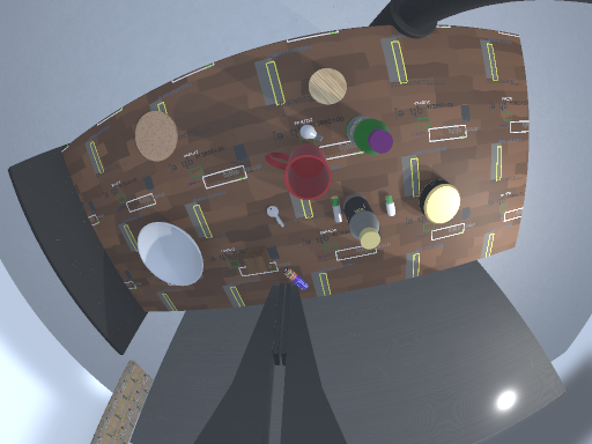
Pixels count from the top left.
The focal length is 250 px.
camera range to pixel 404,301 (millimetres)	704
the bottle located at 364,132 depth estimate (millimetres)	304
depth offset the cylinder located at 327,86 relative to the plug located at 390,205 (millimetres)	-108
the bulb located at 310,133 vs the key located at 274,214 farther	key
